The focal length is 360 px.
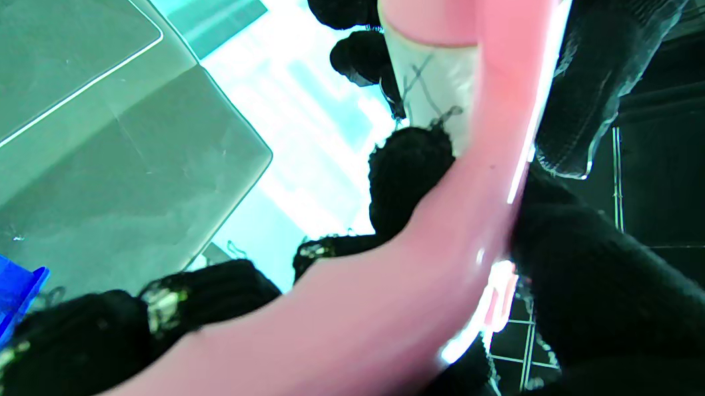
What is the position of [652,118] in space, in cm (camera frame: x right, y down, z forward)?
(243.2, -64.7, 281.0)

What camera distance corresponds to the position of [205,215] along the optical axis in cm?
47.8

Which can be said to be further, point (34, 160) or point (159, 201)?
point (159, 201)

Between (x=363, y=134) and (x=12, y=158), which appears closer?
(x=12, y=158)

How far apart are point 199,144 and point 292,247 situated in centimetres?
19.5

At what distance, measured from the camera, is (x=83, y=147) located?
0.404m

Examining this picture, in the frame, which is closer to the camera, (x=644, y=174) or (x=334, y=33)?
(x=334, y=33)

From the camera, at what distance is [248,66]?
56.0 cm

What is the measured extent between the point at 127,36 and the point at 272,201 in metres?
0.273

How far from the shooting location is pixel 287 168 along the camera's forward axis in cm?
56.8

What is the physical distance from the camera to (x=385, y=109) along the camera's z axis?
2.508 feet

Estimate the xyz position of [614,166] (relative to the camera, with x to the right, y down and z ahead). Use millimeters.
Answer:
(2075, -253, 2767)

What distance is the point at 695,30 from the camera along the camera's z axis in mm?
2922

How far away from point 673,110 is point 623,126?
0.340m

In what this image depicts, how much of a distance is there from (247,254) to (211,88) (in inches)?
9.26

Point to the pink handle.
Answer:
(380, 313)

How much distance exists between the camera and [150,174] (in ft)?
1.453

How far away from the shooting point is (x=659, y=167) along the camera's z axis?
105.09 inches
